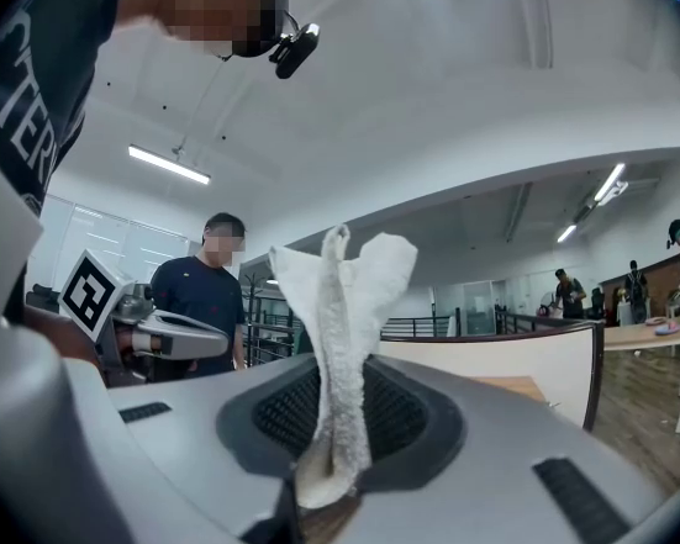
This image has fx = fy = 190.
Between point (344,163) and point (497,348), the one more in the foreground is point (497,348).
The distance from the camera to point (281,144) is 8.6 feet.
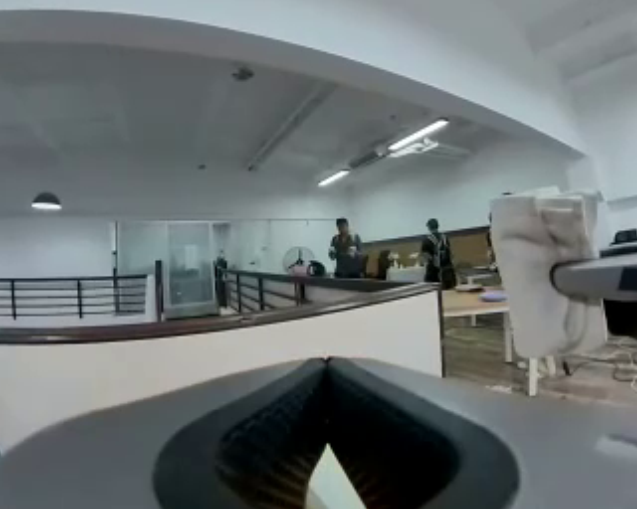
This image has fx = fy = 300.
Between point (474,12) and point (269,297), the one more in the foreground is point (474,12).
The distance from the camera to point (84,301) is 18.3 feet.
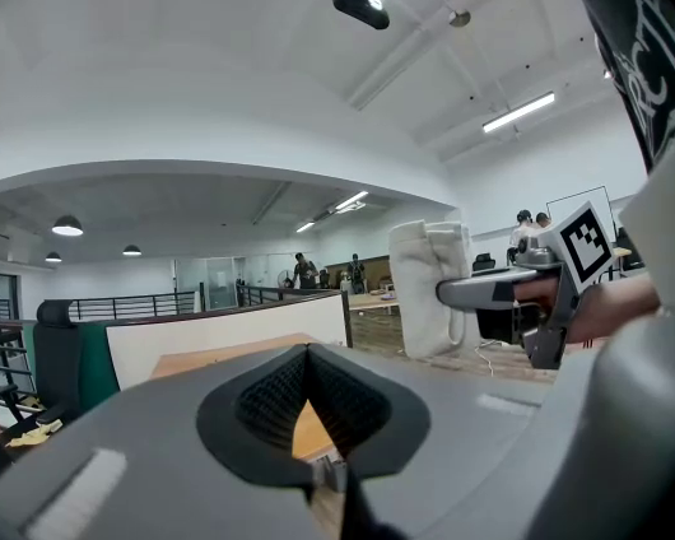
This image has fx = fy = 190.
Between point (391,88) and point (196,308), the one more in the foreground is point (391,88).
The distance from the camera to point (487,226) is 11.9 feet.
